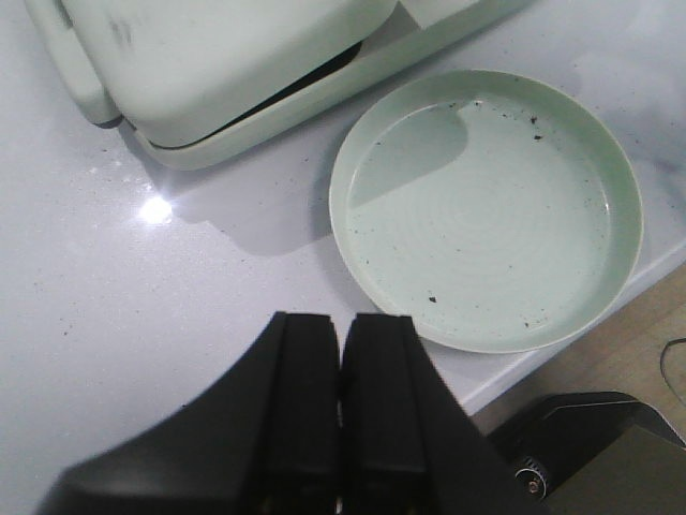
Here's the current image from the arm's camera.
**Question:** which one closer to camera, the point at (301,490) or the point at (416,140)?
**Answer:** The point at (301,490).

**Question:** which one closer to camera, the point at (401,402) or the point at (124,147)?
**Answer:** The point at (401,402).

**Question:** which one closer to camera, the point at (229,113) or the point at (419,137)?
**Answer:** The point at (229,113).

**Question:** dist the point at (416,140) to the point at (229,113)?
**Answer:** 12.7cm.

